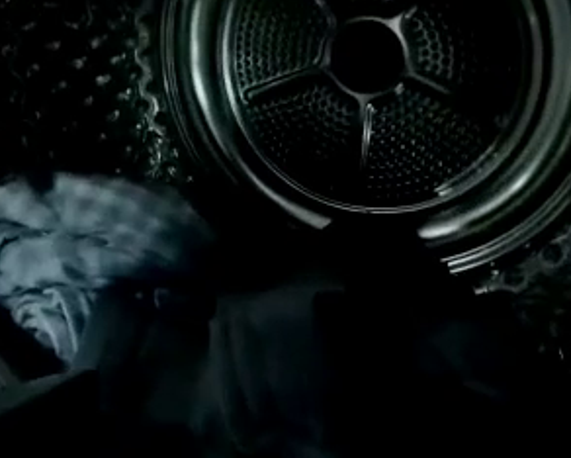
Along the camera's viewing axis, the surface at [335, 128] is 15.3 in out.
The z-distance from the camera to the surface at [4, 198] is 6.1 in.
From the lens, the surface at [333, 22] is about 13.0 in away.
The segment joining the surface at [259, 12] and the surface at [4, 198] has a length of 14.8 in.
